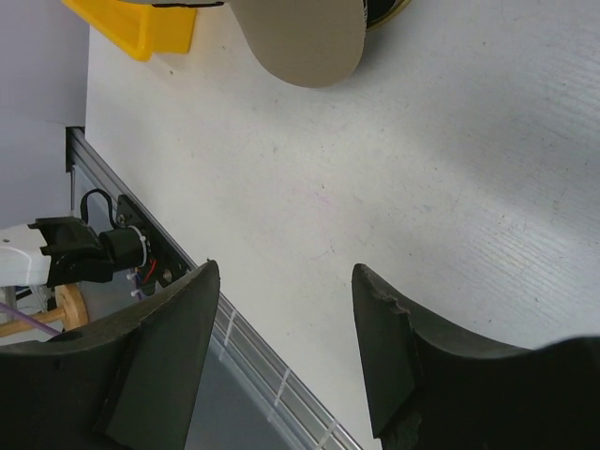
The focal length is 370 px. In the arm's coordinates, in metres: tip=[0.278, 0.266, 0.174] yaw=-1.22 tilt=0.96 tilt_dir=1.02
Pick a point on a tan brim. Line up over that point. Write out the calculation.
Tan brim: pixel (307, 41)
Where the gripper would land: (436, 224)
Offset right in the image ≈ -0.065 m
Offset up in the image ≈ 0.121 m
Image right, in the arm's axes = (cos(yaw), sin(yaw)) = (cos(-1.22), sin(-1.22)) = (0.344, -0.939)
Image up, in the arm's axes = (-sin(yaw), cos(yaw)) = (0.939, 0.344)
Move = offset right × image right + offset up × image up = -0.065 × (0.344, -0.939) + 0.121 × (0.939, 0.344) = (0.091, 0.103) m
New position = tip + move = (0.278, 0.266) + (0.091, 0.103) = (0.369, 0.369) m
Length of the move = √(0.091² + 0.103²) = 0.137 m
Lined up already (within 0.02 m)? 0.137 ≥ 0.02, so no
